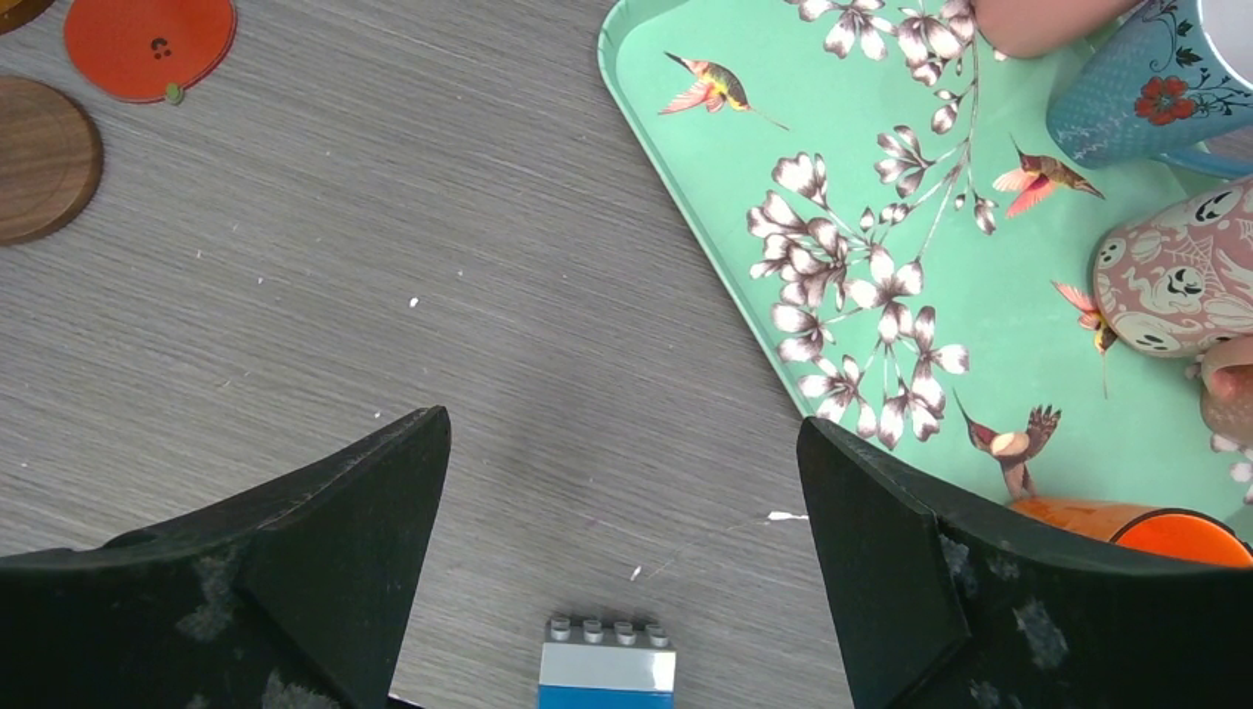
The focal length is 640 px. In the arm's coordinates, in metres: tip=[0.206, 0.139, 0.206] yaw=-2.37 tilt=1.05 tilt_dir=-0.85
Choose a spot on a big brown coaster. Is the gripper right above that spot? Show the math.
Big brown coaster: pixel (49, 139)
Spot straight below the gripper: (594, 449)
Offset right in the picture ≈ -0.284 m
Offset up in the picture ≈ 0.155 m
Picture right, in the arm's axes = (cos(yaw), sin(yaw)) = (cos(-2.37), sin(-2.37)) = (-0.717, -0.697)
Picture up, in the arm's axes = (-sin(yaw), cos(yaw)) = (0.697, -0.717)
Move = offset right × picture right + offset up × picture up = -0.284 × (-0.717, -0.697) + 0.155 × (0.697, -0.717) = (0.312, 0.087) m
Target = tip + move = (0.206, 0.139) + (0.312, 0.087) = (0.518, 0.226) m
Length of the move = √(0.312² + 0.087²) = 0.324 m
Lined up (within 0.02 m)? 0.324 ≥ 0.02, so no
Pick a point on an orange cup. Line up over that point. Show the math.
Orange cup: pixel (1176, 532)
Spot straight below the gripper: (594, 449)
Offset right in the picture ≈ 0.254 m
Offset up in the picture ≈ -0.038 m
Picture right, in the arm's axes = (cos(yaw), sin(yaw)) = (cos(-2.37), sin(-2.37)) = (-0.717, -0.697)
Picture up, in the arm's axes = (-sin(yaw), cos(yaw)) = (0.697, -0.717)
Move = offset right × picture right + offset up × picture up = 0.254 × (-0.717, -0.697) + (-0.038) × (0.697, -0.717) = (-0.209, -0.150) m
Target = tip + move = (0.206, 0.139) + (-0.209, -0.150) = (-0.003, -0.011) m
Length of the move = √((-0.209)² + (-0.150)²) = 0.257 m
Lined up before moving (within 0.02 m)? 0.257 ≥ 0.02, so no
